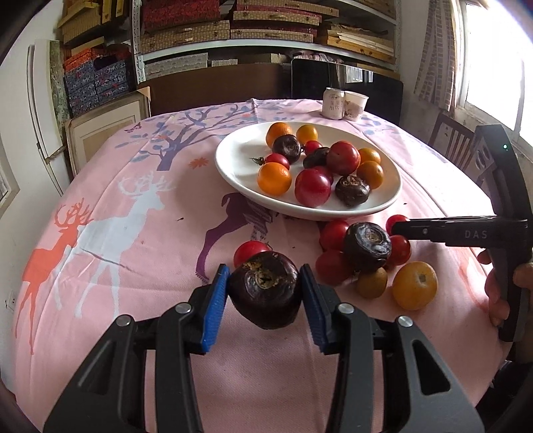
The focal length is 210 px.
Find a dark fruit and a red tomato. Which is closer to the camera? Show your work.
Dark fruit: pixel (263, 290), depth: about 10.2 cm
Red tomato: pixel (249, 248), depth: about 15.6 cm
Comparison: 10.2 < 15.6
Closer: dark fruit
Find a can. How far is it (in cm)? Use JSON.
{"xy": [333, 97], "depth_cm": 47.3}
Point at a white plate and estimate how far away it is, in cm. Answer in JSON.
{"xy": [245, 143], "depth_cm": 30.7}
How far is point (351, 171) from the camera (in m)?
0.222
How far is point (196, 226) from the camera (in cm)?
20.6
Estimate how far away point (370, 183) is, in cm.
23.0
